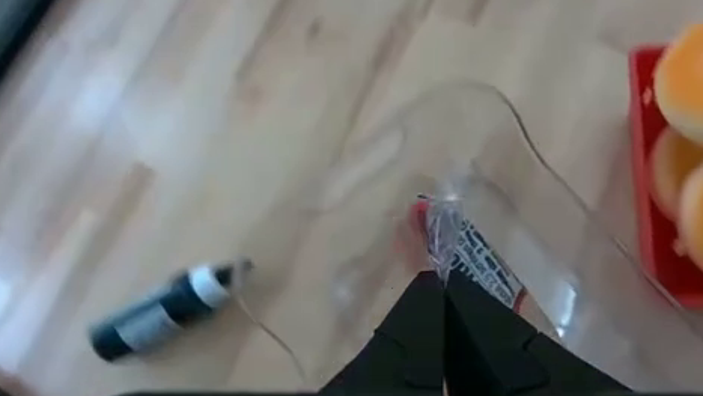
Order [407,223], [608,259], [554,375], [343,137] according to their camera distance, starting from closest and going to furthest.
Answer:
[554,375] → [608,259] → [407,223] → [343,137]

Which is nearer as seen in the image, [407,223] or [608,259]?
[608,259]

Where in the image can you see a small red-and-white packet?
(462, 244)

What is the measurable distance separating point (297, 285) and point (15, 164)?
29.6 centimetres

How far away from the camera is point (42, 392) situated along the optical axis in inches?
15.22

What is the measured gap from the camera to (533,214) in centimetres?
32.8

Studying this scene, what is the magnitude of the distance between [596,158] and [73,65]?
1.543 ft

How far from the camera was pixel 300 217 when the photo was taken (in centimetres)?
37.4

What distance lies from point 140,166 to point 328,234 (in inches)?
7.09

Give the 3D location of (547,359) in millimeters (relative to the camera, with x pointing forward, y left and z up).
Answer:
(64, -27, -22)

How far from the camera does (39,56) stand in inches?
19.59

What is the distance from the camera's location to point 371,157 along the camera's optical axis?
1.226 ft

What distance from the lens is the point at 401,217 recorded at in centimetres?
35.3

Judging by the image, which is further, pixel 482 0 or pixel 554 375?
pixel 482 0

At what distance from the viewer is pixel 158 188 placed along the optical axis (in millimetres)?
415

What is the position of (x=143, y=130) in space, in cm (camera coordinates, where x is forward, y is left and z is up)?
(43.7, 17.7, 5.8)

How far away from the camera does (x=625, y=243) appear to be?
306 mm
